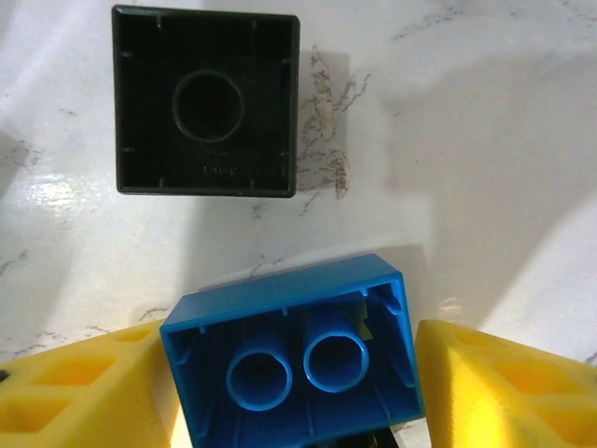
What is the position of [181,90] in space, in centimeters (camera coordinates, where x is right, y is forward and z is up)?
(-2.0, 6.4, 2.3)

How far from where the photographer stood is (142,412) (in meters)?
0.071

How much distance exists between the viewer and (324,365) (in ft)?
0.252

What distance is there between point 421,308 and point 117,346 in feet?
0.241

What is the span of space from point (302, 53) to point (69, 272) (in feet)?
0.254

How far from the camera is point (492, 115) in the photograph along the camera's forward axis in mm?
91

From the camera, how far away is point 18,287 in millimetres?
88

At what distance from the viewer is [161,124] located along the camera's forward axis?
0.064 metres

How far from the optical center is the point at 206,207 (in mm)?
89

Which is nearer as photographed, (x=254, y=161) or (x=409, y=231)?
(x=254, y=161)

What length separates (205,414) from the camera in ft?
0.258

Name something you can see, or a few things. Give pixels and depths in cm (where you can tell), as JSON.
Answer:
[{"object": "black brick", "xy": [206, 102], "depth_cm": 6.6}, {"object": "blue brick", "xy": [291, 355]}, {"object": "table", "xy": [485, 168], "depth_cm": 9.3}]

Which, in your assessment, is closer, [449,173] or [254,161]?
[254,161]

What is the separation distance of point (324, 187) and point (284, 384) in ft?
0.150

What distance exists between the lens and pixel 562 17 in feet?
0.294

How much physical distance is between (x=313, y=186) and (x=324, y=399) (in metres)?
0.049

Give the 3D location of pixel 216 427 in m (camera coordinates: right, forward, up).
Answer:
(-0.018, 0.079, -0.045)
